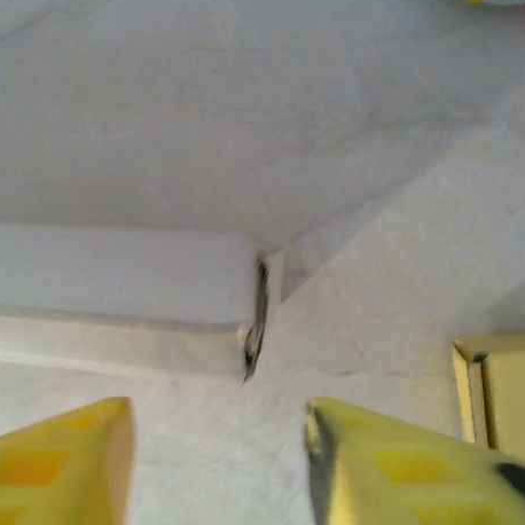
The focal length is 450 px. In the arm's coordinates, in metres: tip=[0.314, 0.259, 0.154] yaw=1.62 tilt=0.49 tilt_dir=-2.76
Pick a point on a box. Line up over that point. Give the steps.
Box: at (520, 381)
Going straight down, the gripper lands at: (263, 322)
Error right in the picture ≈ 0.104 m
Error up in the picture ≈ -0.017 m
Picture right, in the arm's axes = (cos(yaw), sin(yaw)) = (cos(1.62), sin(1.62)) = (-0.049, 0.999)
Picture up, in the arm's axes = (-sin(yaw), cos(yaw)) = (-0.999, -0.049)
Move = error right × picture right + error up × picture up = 0.104 × (-0.049, 0.999) + (-0.017) × (-0.999, -0.049) = (0.012, 0.105) m
New position = tip + move = (0.314, 0.259) + (0.012, 0.105) = (0.326, 0.364) m
Distance to move = √(0.012² + 0.105²) = 0.106 m
Lined up before moving (within 0.02 m)? 0.106 ≥ 0.02, so no
